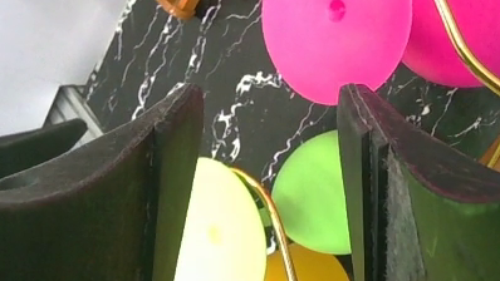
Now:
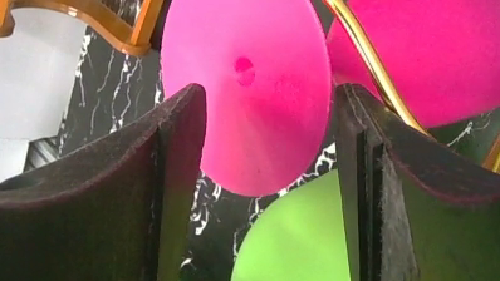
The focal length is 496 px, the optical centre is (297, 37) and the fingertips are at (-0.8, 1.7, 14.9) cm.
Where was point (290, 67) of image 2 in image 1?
[379, 9]
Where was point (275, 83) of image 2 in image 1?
[364, 20]
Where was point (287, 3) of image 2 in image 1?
out of view
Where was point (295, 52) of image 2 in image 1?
out of view
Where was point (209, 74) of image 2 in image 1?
[304, 11]
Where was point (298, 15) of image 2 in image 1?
out of view
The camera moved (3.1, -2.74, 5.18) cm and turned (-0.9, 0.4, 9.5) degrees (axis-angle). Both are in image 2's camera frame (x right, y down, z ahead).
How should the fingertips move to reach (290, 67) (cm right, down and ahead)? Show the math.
Same point in image 1: (379, 9)
Lens distortion: small
Without the rotation = (379, 9) rotated by (0.9, -0.4, -9.5) degrees = (369, -12)
Disparity in x = 369 - 290 = 79 px
Pixels from centre = 369 - 297 = 72 px
Depth = (focal length · move right - pixels from centre · move ahead) / disparity = (496 · 3.1 - 72 · 5.18) / 79 = (1537.6 - 372.96) / 79 = 1164.64 / 79 = 14.7 cm
Right of the camera = (x - centre x) · depth / focal length = (290 - 297) · 14.7 / 496 = -0.2 cm
Down from the camera = (y - centre y) · depth / focal length = (67 - 37) · 14.7 / 496 = 0.9 cm
From the fingertips = (right, down, depth) - fingertips = (-0.2, 0.9, 14.7) - (-0.8, 1.7, 14.9) = (0.6, -0.8, -0.2) cm
If I closed now, would that point be between the fingertips? maybe
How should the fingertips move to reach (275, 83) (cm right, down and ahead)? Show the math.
Same point in image 1: (364, 20)
Lens distortion: small
Without the rotation = (364, 20) rotated by (0.9, -0.4, -9.5) degrees = (356, 2)
Disparity in x = 356 - 275 = 81 px
Pixels from centre = 356 - 297 = 59 px
Depth = (focal length · move right - pixels from centre · move ahead) / disparity = (496 · 3.1 - 59 · 5.18) / 81 = (1537.6 - 305.62) / 81 = 1231.98 / 81 = 15.2 cm
Right of the camera = (x - centre x) · depth / focal length = (275 - 297) · 15.2 / 496 = -0.7 cm
Down from the camera = (y - centre y) · depth / focal length = (83 - 37) · 15.2 / 496 = 1.4 cm
From the fingertips = (right, down, depth) - fingertips = (-0.7, 1.4, 15.2) - (-0.8, 1.7, 14.9) = (0.1, -0.3, 0.3) cm
If I closed now, would that point be between the fingertips? yes
